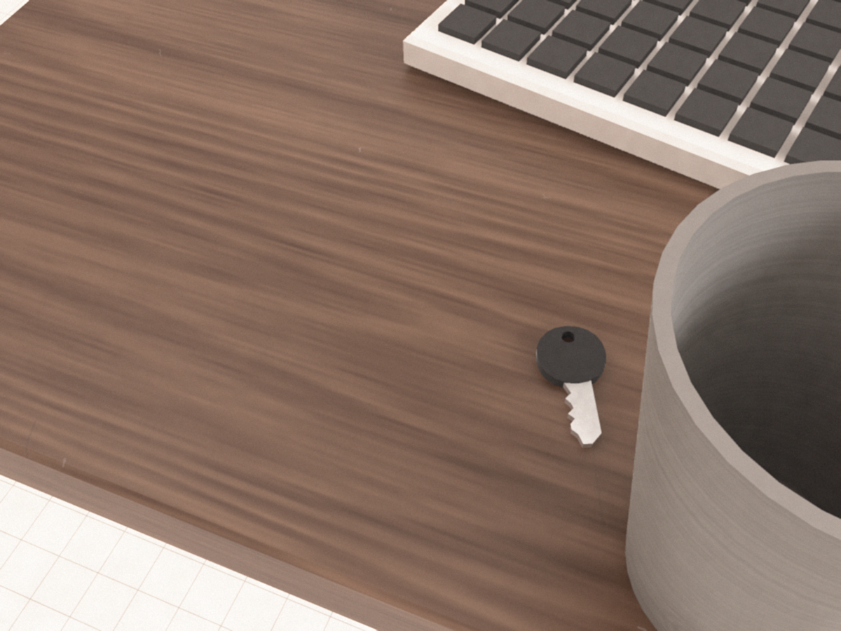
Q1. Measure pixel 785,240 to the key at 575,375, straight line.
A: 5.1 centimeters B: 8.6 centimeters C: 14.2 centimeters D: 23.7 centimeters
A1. B

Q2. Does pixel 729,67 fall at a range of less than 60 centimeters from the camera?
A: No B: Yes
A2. B

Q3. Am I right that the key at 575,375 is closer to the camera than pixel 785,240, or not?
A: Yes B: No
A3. B

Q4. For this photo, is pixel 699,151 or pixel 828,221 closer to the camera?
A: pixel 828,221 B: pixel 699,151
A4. A

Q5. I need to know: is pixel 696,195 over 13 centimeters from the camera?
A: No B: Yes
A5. B

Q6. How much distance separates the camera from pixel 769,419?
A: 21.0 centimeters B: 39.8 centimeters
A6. A

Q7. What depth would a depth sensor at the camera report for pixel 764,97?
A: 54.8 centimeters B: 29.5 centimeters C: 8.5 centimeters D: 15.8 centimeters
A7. B

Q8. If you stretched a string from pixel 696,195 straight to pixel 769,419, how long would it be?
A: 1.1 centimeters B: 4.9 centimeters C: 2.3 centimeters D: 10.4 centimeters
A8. D

